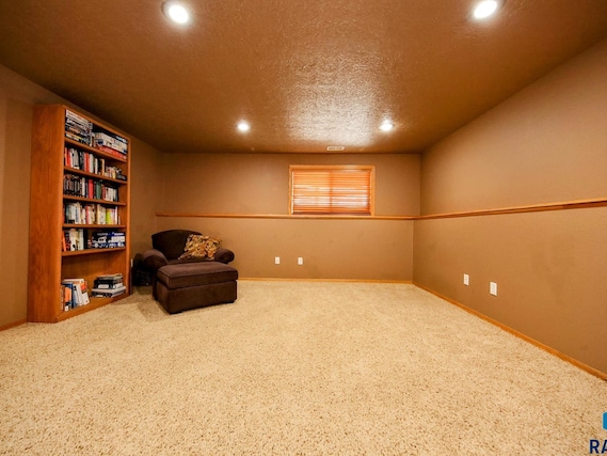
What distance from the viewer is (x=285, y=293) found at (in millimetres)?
3478

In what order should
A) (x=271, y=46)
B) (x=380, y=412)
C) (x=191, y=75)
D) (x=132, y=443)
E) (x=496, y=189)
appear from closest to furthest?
(x=132, y=443), (x=380, y=412), (x=271, y=46), (x=191, y=75), (x=496, y=189)

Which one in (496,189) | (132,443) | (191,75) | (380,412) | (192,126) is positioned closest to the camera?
(132,443)

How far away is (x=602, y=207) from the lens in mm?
1667

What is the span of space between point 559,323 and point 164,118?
4.32 m

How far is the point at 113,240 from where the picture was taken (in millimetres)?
2944

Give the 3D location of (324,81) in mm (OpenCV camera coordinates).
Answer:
(181, -1313, 2196)

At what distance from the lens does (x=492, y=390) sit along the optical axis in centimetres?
144

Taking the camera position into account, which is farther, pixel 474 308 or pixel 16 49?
pixel 474 308

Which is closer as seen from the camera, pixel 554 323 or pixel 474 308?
pixel 554 323

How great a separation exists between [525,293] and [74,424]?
3.19 m

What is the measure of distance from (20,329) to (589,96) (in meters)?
4.86

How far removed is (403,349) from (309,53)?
7.71 feet

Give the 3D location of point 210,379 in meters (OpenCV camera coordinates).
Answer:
(-0.57, 0.91, 1.45)

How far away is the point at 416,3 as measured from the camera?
1.43 meters

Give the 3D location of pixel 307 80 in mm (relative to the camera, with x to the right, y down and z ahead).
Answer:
(28, -1316, 2181)

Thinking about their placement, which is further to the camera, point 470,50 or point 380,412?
point 470,50

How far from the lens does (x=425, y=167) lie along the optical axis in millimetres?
4193

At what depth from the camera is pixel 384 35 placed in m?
1.67

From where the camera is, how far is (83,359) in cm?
162

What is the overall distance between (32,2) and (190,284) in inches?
92.8

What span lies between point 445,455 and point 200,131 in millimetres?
3877

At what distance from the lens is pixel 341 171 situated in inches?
174
